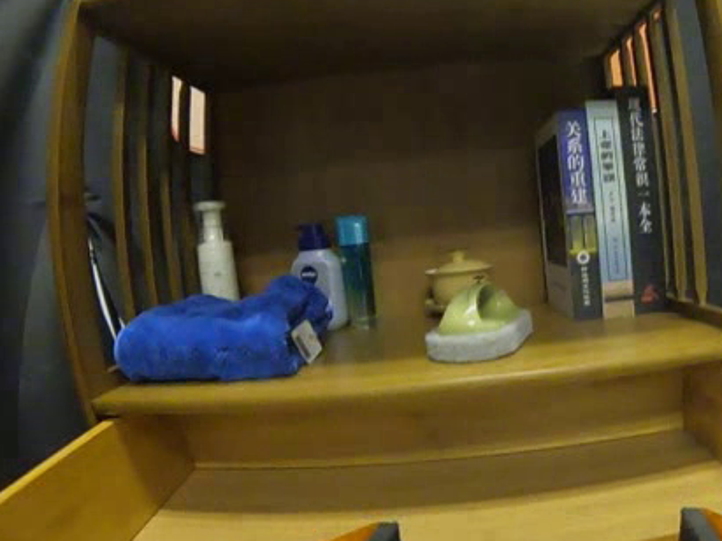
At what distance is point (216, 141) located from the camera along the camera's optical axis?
0.796m

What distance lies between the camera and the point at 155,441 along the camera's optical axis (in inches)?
19.53

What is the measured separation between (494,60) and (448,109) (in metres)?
0.100

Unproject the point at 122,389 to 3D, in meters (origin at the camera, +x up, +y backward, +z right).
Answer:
(-0.113, -0.476, -0.222)

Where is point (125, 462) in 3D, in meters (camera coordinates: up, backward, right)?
(-0.177, -0.439, -0.214)

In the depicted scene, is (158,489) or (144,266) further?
(144,266)

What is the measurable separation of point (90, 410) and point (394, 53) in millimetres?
569

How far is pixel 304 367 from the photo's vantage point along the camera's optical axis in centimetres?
49.9

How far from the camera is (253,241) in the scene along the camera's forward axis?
2.619ft

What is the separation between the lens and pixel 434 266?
2.502 ft

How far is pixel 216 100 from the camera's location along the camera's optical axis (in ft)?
2.595

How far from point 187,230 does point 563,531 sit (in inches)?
22.01

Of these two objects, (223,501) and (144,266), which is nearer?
(223,501)

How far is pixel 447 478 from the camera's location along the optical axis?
18.40 inches

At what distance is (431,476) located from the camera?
0.478 m

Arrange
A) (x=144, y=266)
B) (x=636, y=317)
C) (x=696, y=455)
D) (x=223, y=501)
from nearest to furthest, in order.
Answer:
1. (x=696, y=455)
2. (x=223, y=501)
3. (x=636, y=317)
4. (x=144, y=266)

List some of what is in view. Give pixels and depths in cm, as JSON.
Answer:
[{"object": "crumpled blue cloth", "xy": [222, 332], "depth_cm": 46.7}, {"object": "brown wooden cabinet", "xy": [403, 169], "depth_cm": 76.2}, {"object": "scrubbing brush", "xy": [476, 322], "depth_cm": 45.0}, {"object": "teal-capped bottle", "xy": [353, 267], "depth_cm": 69.2}, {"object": "brown wooden countertop", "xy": [612, 343], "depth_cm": 43.6}, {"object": "white pump bottle", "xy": [215, 253], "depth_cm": 69.9}]

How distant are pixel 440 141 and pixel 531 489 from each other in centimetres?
52.4
